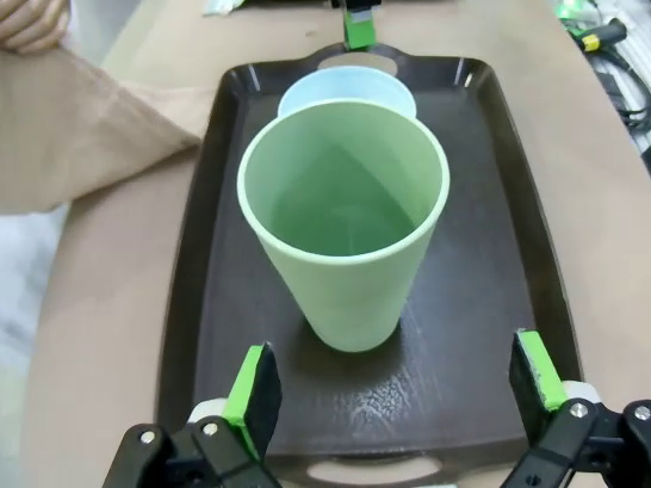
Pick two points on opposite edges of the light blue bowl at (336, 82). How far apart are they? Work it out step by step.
Actual span: about 10.6 cm
Edges: (286, 90), (410, 92)
Apparent span = sqrt((410 - 286)^2 + (92 - 90)^2) = 124 px
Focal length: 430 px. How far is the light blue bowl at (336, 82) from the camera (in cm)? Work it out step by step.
Depth = focal length * actual span / apparent span = 430 * 10.6 / 124 = 36.8 cm
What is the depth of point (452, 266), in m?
0.326
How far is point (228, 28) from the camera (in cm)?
52.6
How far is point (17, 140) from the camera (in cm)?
28.3
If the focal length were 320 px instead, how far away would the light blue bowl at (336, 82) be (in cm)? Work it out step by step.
Depth = focal length * actual span / apparent span = 320 * 10.6 / 124 = 27.4 cm
